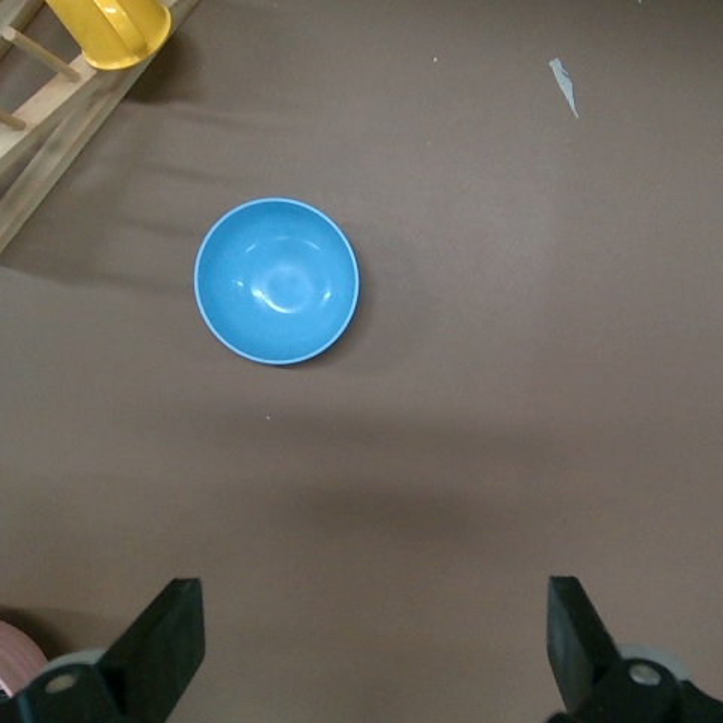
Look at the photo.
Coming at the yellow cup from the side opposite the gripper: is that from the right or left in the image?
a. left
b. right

a

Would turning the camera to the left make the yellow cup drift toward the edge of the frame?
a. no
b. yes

a

